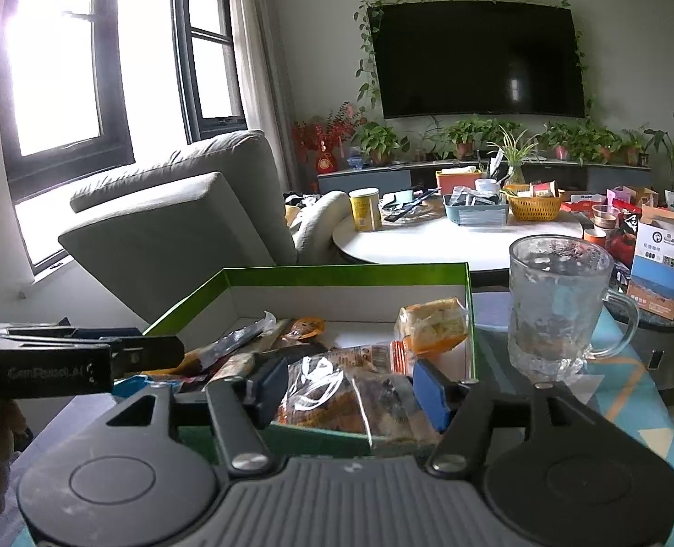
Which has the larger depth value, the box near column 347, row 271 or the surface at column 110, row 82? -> It's the surface at column 110, row 82.
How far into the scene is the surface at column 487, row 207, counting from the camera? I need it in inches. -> Looks like 32.9 in.
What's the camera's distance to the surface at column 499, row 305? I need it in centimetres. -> It's about 34.4 cm away.
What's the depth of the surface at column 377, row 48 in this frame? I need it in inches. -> About 80.7 in from the camera.
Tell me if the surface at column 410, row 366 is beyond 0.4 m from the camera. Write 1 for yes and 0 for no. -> 0
